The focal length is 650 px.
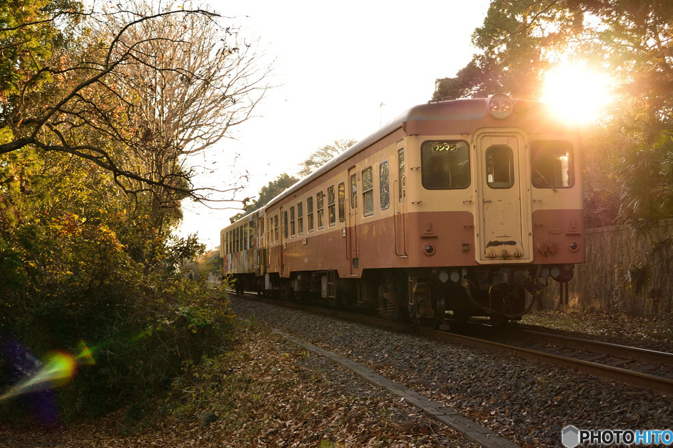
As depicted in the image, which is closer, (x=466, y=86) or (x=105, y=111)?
(x=105, y=111)

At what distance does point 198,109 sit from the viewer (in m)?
16.5

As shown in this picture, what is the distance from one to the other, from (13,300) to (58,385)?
77.3 inches

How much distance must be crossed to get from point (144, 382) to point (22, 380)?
17.1ft

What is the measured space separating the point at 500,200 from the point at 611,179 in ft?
25.8

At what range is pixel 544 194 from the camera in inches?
362

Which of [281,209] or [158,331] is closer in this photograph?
[158,331]

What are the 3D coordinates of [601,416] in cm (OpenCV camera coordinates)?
(202, 147, 496)

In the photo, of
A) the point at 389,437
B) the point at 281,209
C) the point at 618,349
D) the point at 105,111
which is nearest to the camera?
the point at 389,437

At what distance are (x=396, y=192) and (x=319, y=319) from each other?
451 cm

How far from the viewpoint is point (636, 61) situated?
13307mm

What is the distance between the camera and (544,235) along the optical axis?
9078 mm

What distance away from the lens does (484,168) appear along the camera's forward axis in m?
9.10

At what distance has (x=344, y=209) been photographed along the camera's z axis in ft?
39.5

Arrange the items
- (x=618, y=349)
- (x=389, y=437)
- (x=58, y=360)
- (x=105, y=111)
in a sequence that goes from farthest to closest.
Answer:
(x=58, y=360), (x=105, y=111), (x=618, y=349), (x=389, y=437)

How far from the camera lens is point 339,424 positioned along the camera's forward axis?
5.74 m

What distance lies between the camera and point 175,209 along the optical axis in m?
9.19

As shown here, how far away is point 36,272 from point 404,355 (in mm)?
6605

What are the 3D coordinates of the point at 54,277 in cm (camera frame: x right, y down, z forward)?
(-498, 93, 1143)

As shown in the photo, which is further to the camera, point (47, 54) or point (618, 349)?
point (47, 54)

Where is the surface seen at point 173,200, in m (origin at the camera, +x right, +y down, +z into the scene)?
(-2.14, -0.31, 8.49)

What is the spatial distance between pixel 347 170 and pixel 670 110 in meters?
7.18

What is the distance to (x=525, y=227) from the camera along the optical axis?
9029 millimetres
